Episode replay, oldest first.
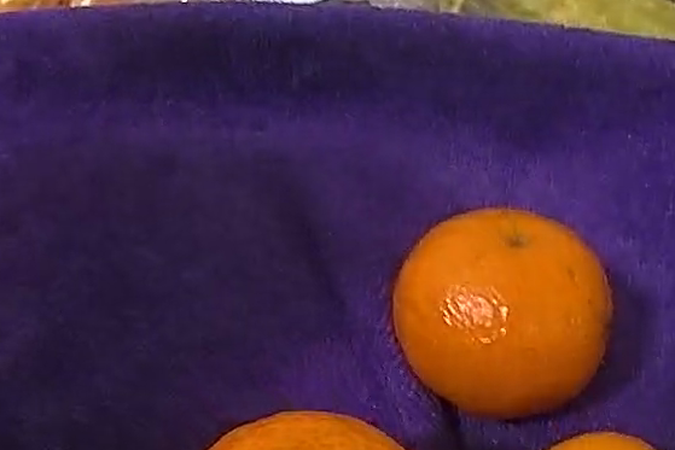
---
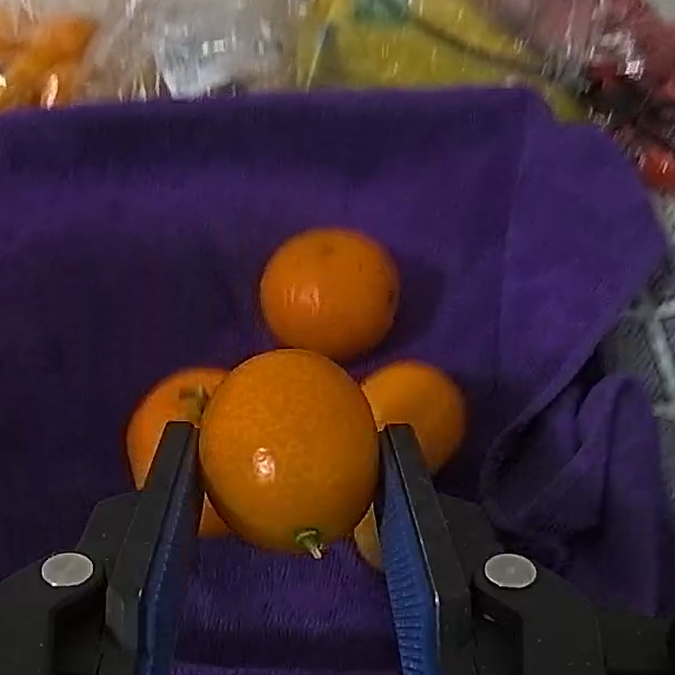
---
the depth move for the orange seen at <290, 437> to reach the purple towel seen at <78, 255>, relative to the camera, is farther
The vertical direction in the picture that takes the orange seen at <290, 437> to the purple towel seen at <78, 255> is up.
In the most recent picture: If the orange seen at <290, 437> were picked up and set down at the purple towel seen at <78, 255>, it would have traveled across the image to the left.
